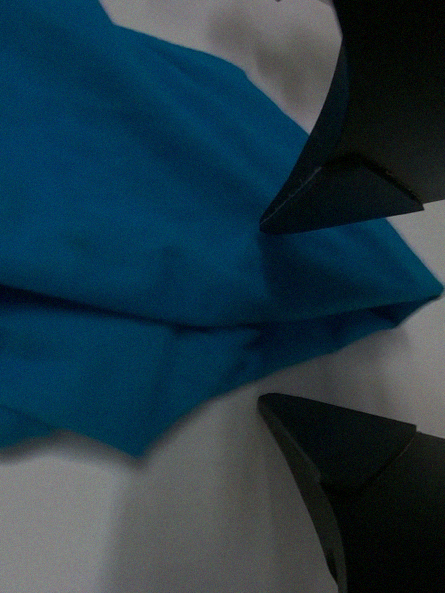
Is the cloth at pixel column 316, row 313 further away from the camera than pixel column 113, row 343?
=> Yes.
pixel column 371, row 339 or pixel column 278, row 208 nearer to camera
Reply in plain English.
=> Pixel column 278, row 208 is closest.
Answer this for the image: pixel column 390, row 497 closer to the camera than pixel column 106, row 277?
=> Yes.
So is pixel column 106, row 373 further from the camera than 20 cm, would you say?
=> No.
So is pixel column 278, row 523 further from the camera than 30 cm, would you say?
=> No.
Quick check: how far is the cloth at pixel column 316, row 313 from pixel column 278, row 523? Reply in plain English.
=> About 7.9 cm apart.
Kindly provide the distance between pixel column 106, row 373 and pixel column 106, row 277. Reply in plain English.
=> They're about 3.3 cm apart.
